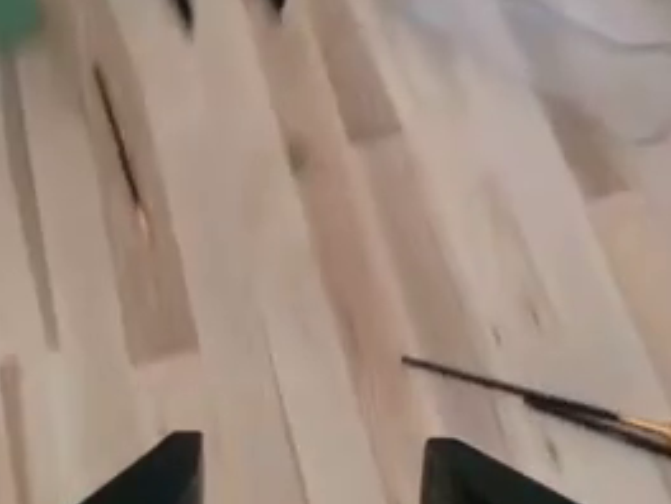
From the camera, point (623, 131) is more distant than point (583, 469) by 3.6 in.
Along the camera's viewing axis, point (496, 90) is 23.6 in out.
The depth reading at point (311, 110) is 23.5 in.
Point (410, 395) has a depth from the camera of 20.1 in.
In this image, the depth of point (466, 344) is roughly 20.6 in.
